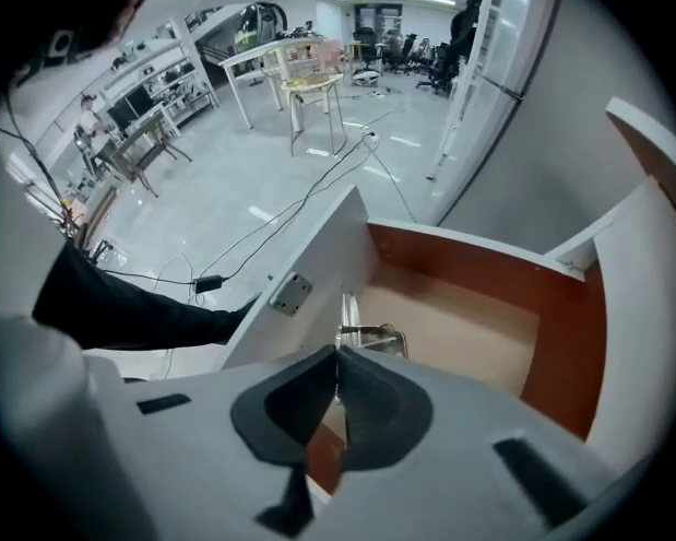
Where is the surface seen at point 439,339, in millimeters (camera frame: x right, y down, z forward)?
(136, 93, 193)

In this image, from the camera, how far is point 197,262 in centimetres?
81.4

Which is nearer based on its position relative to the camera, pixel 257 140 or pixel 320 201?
pixel 320 201

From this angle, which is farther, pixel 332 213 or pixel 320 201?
pixel 320 201

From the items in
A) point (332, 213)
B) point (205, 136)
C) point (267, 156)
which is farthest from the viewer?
point (205, 136)

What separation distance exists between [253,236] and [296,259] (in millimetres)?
816

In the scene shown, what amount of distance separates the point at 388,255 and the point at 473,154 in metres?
0.419

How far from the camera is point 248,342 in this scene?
0.481ft

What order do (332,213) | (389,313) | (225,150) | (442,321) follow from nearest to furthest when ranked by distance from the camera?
(332,213)
(442,321)
(389,313)
(225,150)

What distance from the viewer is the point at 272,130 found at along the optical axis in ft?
4.154

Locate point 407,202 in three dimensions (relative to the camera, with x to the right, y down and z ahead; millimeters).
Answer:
(399, -383, 853)

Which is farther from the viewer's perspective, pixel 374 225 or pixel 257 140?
pixel 257 140

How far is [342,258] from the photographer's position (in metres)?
0.207

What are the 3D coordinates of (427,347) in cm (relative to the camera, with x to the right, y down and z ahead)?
(12.0, 10.4, 19.6)

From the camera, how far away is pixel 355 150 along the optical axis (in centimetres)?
104.1

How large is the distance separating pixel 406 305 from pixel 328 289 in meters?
0.122

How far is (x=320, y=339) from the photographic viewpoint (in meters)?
0.223

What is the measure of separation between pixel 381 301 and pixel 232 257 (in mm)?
861

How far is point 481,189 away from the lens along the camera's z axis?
38.2 centimetres

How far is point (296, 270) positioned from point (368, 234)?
120mm

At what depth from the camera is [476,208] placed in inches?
17.46

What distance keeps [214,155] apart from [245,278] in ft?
5.060

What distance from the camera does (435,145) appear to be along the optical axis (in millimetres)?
1059
